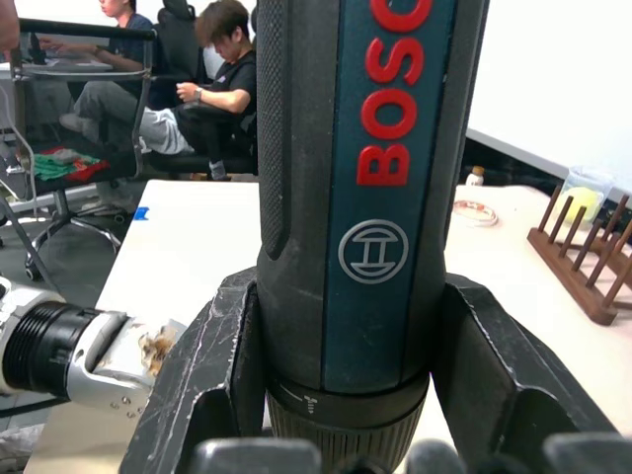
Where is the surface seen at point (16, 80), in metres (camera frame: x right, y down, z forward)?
(-0.923, -0.471, 1.143)

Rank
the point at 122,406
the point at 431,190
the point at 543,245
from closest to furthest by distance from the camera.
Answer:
1. the point at 431,190
2. the point at 122,406
3. the point at 543,245

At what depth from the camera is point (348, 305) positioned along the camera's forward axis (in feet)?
0.221

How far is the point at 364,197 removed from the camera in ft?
0.201

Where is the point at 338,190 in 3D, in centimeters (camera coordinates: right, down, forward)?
(0.3, -0.7, 6.1)

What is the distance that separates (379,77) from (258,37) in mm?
22

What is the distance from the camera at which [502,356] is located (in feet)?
0.199

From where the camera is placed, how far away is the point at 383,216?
6.2 cm

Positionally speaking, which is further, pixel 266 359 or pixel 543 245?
pixel 543 245

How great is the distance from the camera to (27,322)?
0.230 metres

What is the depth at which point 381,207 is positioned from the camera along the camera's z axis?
62 mm

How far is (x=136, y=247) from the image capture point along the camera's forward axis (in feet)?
1.626

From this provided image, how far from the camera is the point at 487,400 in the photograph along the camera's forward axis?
0.207ft

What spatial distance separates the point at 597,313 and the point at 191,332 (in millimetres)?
540

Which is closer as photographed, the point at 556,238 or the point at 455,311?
the point at 455,311

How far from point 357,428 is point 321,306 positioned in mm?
30

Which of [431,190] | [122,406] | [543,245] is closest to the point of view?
[431,190]

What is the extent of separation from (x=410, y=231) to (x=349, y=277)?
0.042 feet

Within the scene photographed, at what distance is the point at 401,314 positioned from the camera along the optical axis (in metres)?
0.071

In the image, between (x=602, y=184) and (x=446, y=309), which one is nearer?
(x=446, y=309)

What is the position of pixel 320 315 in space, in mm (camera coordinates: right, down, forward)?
(0, 14, 68)

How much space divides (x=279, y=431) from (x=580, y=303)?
0.531 meters

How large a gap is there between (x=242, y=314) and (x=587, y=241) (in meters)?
0.638
